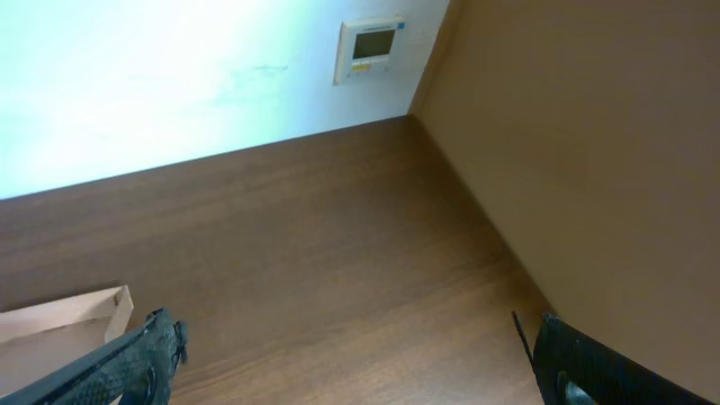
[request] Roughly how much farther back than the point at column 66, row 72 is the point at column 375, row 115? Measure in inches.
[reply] approx. 14.2 inches
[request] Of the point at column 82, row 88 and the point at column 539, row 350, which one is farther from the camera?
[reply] the point at column 82, row 88
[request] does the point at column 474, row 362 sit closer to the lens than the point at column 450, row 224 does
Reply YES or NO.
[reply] YES
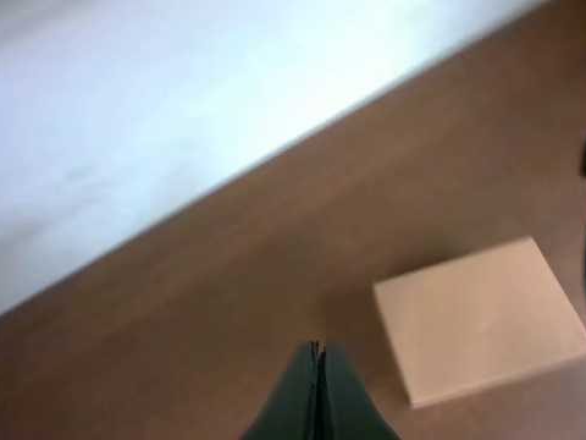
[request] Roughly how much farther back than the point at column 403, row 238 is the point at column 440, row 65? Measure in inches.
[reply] approx. 6.0 inches
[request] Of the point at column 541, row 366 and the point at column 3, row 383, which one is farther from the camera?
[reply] the point at column 3, row 383
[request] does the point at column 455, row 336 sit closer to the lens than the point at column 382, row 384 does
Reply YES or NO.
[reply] YES
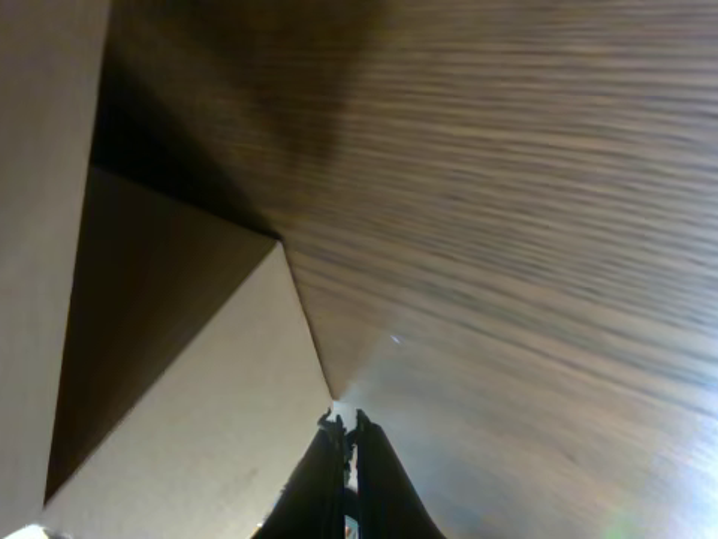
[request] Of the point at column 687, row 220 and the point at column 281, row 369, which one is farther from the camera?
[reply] the point at column 281, row 369
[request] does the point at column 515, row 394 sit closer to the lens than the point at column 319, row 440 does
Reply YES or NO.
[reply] NO
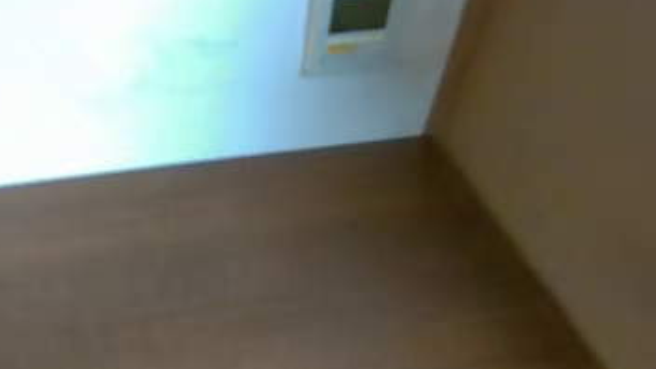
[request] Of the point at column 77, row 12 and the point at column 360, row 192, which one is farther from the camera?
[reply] the point at column 360, row 192
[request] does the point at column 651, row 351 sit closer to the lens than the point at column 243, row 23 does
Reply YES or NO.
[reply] YES
